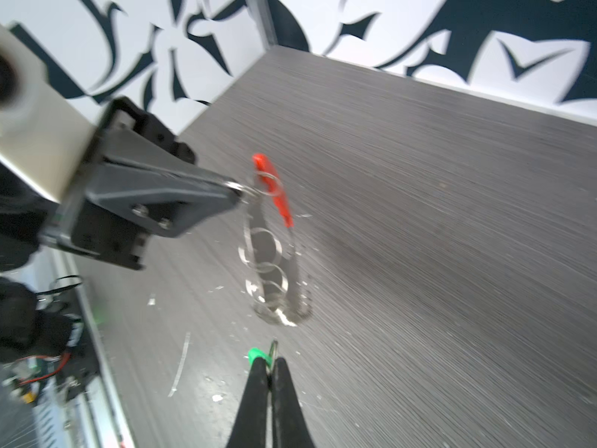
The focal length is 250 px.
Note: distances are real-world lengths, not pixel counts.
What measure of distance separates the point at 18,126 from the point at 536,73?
597 mm

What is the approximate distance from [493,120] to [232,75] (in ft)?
2.10

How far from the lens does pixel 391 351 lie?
0.985 feet

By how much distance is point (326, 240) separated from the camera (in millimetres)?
385

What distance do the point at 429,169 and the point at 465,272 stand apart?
0.508ft

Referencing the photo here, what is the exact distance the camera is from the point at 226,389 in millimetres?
316

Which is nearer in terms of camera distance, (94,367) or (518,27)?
(94,367)

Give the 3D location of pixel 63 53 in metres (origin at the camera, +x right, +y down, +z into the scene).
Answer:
(-0.462, -0.314, 0.449)

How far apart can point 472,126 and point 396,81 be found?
0.17m

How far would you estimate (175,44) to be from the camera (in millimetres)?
585

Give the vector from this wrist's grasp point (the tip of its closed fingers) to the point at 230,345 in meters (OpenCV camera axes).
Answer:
(-0.087, 0.108, 0.249)

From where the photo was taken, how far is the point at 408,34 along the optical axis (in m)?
0.50

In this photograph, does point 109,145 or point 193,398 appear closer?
point 109,145

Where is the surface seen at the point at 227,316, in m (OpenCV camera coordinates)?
(-0.108, 0.129, 0.362)

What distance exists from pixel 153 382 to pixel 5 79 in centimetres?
37.8

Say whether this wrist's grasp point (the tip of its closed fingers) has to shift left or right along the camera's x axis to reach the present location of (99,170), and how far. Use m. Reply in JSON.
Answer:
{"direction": "left", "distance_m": 0.101}

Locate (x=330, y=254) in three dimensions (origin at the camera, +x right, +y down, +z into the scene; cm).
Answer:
(4.5, 4.3, 37.3)

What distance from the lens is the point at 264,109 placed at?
1.894 feet

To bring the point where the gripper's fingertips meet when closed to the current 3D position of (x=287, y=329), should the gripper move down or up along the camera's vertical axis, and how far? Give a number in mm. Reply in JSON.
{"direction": "down", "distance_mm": 82}

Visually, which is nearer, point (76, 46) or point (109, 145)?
point (109, 145)

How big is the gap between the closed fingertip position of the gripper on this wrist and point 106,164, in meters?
0.13

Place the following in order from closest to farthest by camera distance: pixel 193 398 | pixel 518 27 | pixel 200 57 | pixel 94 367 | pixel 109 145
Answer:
pixel 109 145
pixel 193 398
pixel 94 367
pixel 518 27
pixel 200 57

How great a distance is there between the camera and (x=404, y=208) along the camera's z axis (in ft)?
1.26

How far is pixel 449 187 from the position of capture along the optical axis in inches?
15.10

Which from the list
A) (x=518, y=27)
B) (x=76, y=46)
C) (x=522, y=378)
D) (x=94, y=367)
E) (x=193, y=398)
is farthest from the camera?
(x=76, y=46)

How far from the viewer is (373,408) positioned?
0.28m

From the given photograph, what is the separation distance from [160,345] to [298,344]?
0.22 m
